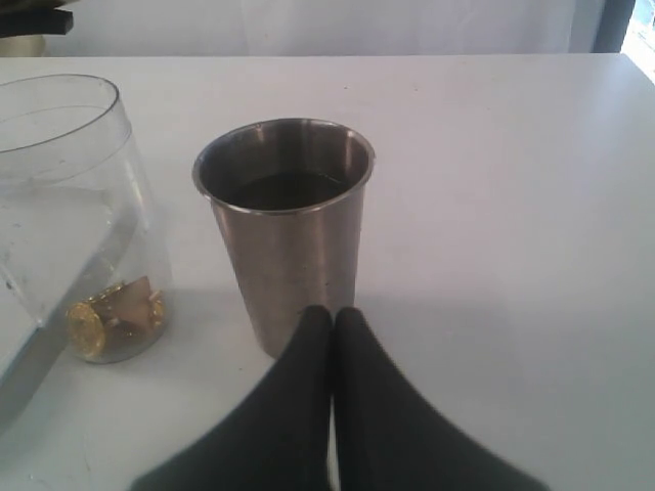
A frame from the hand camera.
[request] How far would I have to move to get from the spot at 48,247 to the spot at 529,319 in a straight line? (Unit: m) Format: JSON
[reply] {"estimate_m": 0.276}
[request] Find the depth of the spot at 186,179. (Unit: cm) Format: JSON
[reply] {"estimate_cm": 46.8}
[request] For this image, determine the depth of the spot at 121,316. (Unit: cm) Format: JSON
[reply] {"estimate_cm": 28.6}
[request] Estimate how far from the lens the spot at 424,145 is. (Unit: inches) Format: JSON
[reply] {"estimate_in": 19.5}
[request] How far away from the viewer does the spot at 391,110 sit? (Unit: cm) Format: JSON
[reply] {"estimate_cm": 55.9}
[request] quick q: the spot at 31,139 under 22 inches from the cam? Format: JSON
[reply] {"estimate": true}
